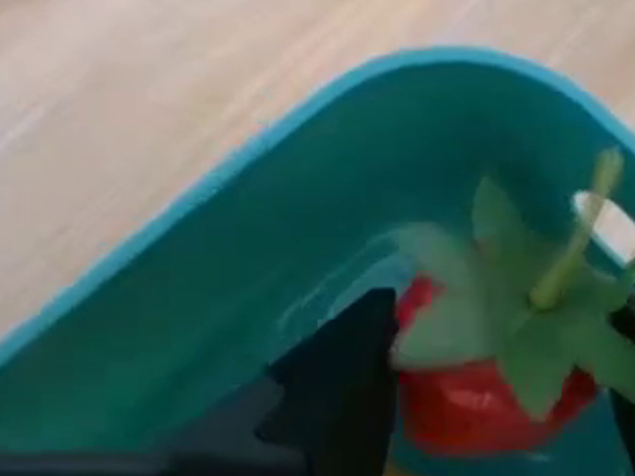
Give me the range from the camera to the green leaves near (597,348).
8.0 cm
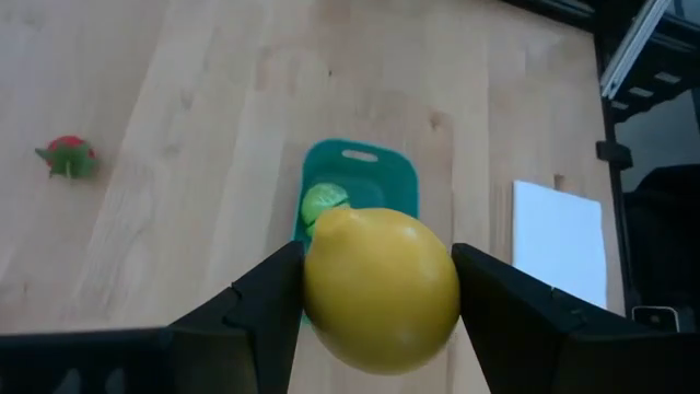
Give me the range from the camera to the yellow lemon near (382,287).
8.2 cm
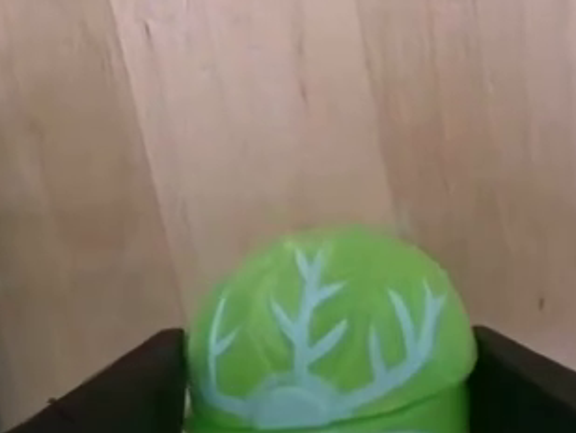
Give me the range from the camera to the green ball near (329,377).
8.6 cm
